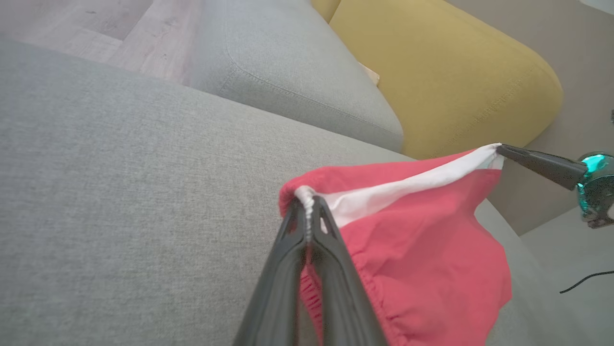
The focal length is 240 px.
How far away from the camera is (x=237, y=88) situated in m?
0.44

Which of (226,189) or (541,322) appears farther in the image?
(541,322)

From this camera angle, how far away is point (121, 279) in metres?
0.11

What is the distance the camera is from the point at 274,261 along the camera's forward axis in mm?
71

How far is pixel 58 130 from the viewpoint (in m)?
0.15

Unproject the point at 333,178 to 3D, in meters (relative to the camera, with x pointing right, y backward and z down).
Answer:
(0.014, -0.123, -0.003)

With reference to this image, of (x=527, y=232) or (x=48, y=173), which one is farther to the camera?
(x=527, y=232)

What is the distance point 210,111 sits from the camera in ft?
0.80

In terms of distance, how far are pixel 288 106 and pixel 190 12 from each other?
1319 mm

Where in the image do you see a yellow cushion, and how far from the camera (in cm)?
(446, 81), 67.1 cm

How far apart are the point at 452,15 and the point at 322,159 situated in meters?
0.81

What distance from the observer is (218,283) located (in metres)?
0.14

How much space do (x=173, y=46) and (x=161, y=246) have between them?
116.8cm

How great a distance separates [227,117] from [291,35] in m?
0.49

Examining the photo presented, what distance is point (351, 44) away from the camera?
43.88 inches

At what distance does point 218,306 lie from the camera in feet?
0.42

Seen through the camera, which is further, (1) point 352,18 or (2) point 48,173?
(1) point 352,18

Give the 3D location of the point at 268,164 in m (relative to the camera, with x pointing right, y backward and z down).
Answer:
(-0.036, -0.225, -0.018)
